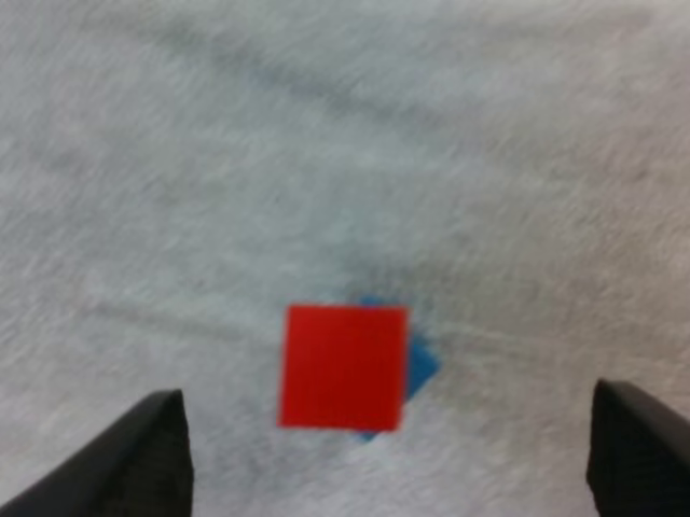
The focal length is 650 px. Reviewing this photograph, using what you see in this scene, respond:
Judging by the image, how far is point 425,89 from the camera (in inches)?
10.96

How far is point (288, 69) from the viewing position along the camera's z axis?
0.936 feet

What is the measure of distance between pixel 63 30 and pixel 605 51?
236 mm

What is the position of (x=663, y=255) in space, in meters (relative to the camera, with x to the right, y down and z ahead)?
(0.125, -0.005, 0.266)

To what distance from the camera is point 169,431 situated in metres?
0.098

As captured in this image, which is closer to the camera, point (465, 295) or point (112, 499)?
point (112, 499)

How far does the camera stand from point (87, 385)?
11.50 inches

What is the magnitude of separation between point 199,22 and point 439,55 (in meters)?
0.106

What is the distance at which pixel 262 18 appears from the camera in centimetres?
28.7

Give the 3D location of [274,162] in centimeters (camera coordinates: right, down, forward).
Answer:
(-3.4, -4.6, 28.5)

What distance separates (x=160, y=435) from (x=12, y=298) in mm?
239

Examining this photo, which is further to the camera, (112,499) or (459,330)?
(459,330)

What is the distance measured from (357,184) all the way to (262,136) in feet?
0.154

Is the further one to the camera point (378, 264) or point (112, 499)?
point (378, 264)

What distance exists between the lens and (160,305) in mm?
290

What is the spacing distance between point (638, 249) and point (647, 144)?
4.3 centimetres

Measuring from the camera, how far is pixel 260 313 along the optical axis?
0.284 m

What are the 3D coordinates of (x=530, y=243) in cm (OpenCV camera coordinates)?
(7.4, -1.0, 27.2)

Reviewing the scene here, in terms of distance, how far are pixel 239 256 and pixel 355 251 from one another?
5.1 cm

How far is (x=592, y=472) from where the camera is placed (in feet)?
0.357

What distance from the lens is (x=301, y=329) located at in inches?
8.46
